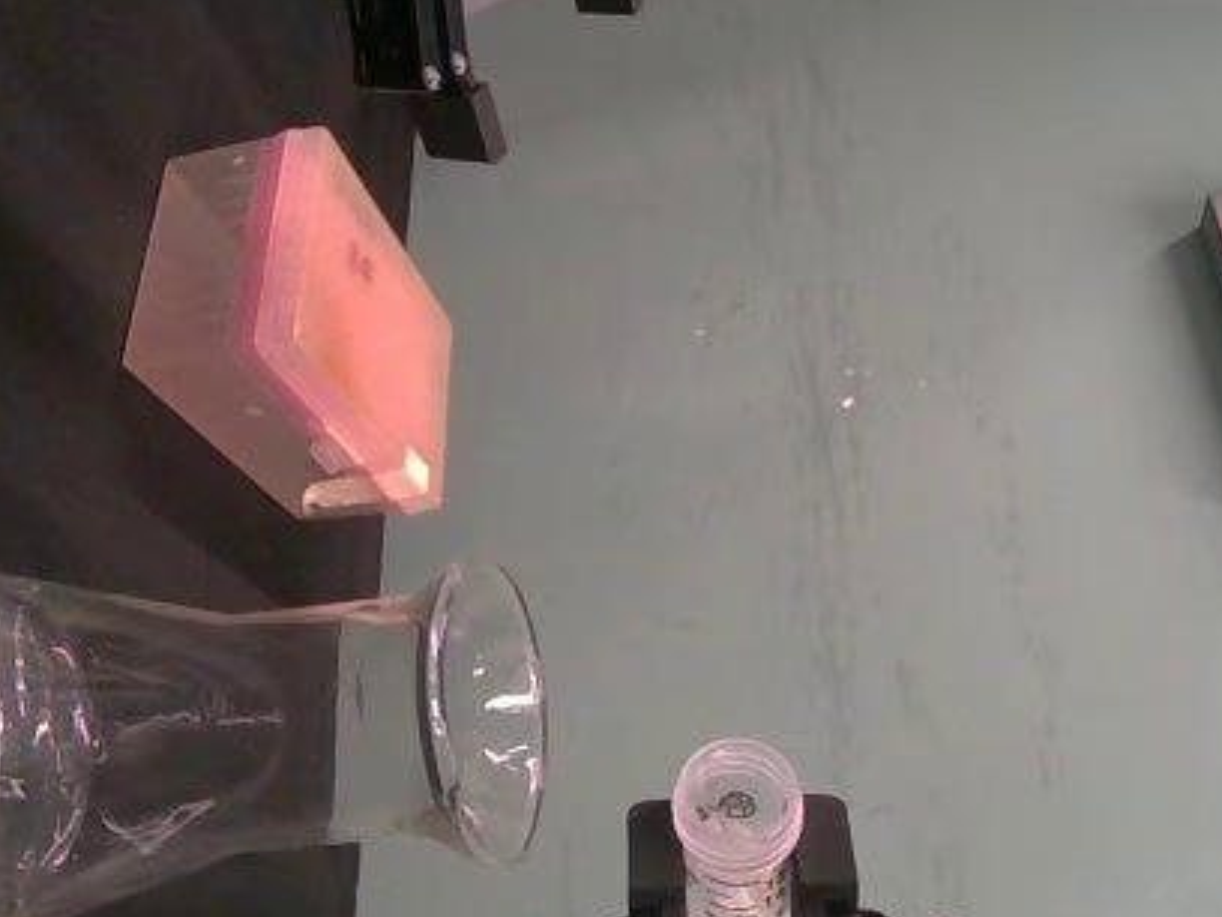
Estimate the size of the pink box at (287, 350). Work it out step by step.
Real span ≈ 12.3 cm
Endpoints: (278, 497), (301, 129)
Span in the image = √((301 - 278)² + (497 - 129)²) = 369 px
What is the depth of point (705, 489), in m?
0.877
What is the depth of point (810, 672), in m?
0.801
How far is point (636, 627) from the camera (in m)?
0.840
